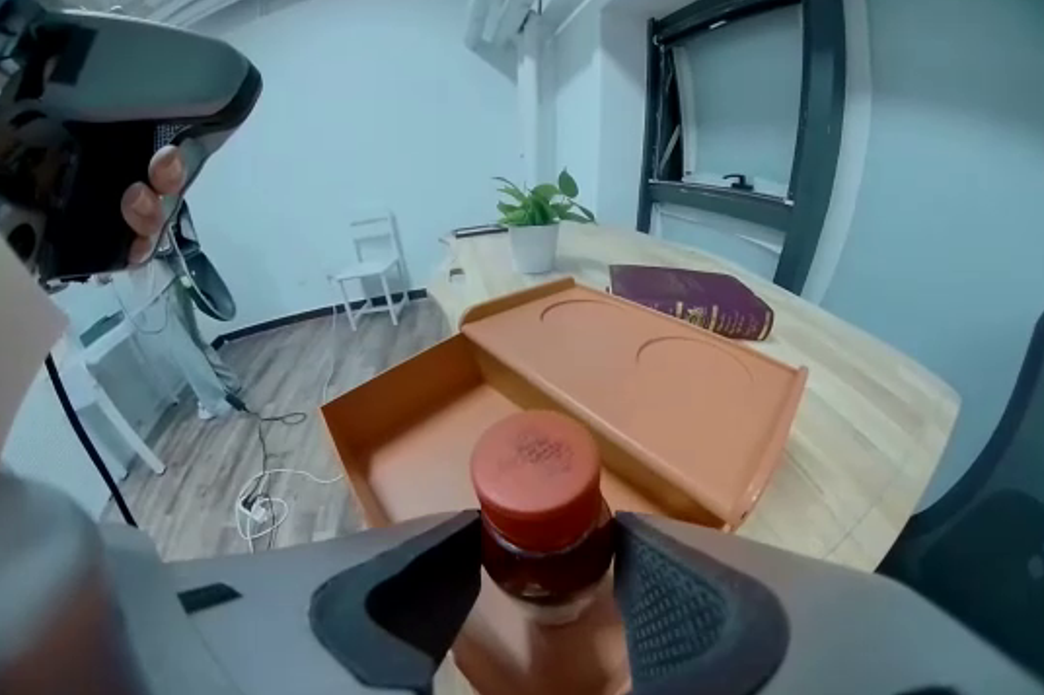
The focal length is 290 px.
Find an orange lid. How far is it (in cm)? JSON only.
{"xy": [532, 464], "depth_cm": 8.2}
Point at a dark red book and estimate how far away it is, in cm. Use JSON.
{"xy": [709, 300], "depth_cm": 35.9}
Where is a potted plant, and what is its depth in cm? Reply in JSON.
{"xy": [532, 215], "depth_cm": 53.4}
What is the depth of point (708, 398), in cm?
16.7
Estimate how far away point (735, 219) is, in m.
0.972
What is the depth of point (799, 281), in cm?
75.6
